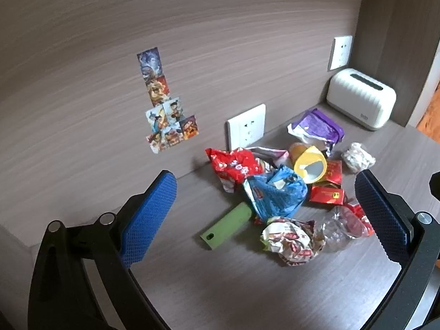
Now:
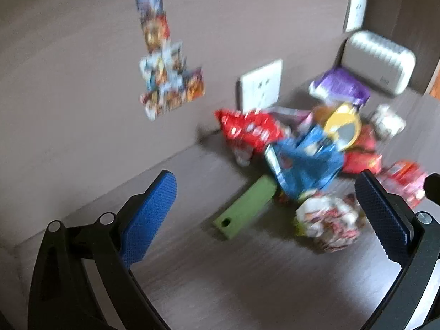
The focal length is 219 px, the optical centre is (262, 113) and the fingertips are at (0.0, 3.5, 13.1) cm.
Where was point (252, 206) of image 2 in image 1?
[232, 225]
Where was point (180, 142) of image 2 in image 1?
[178, 171]
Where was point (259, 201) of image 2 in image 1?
[238, 221]
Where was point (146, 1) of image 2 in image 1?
[149, 67]
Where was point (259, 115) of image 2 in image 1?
[241, 153]
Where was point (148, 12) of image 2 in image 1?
[150, 75]
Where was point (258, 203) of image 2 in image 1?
[238, 223]
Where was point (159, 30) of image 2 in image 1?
[160, 88]
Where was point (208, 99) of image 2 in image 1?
[201, 138]
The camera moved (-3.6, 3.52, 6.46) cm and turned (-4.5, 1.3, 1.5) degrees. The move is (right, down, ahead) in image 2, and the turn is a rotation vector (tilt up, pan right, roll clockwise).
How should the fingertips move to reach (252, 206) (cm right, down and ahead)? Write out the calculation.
In image 1: (232, 225)
Lens distortion: too large to triangulate
Estimated depth ~ 23.3 cm
Right of the camera ~ -1.2 cm
Down from the camera ~ 10.7 cm
Offset = (right, down, depth) - fingertips = (-1.2, 10.7, 23.3) - (0.0, 3.5, 13.1) = (-1.2, 7.2, 10.2) cm
Would the fingertips close on that exact spot? no
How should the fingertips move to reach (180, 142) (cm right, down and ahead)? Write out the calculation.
In image 1: (178, 171)
Lens distortion: too large to triangulate
Estimated depth ~ 30.2 cm
Right of the camera ~ -12.1 cm
Down from the camera ~ 4.3 cm
Offset = (right, down, depth) - fingertips = (-12.1, 4.3, 30.2) - (0.0, 3.5, 13.1) = (-12.1, 0.8, 17.1) cm
Would the fingertips close on that exact spot? no
